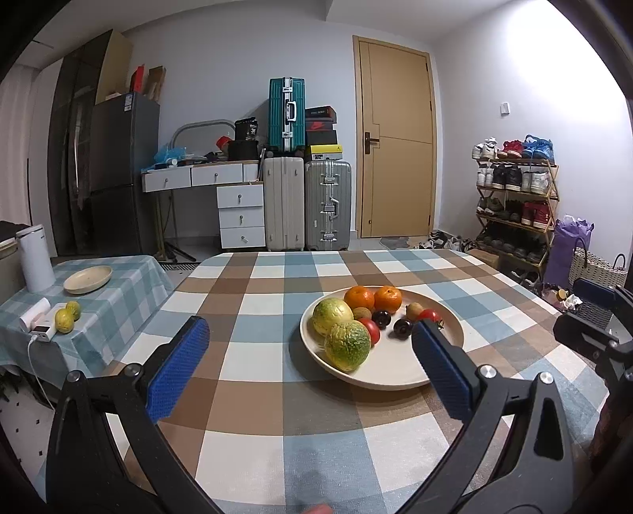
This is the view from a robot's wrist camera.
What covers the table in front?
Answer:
A checked tablecloth.
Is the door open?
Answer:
No, it's closed.
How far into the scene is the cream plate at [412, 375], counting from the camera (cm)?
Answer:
23 cm.
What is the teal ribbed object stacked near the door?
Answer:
A suitcase.
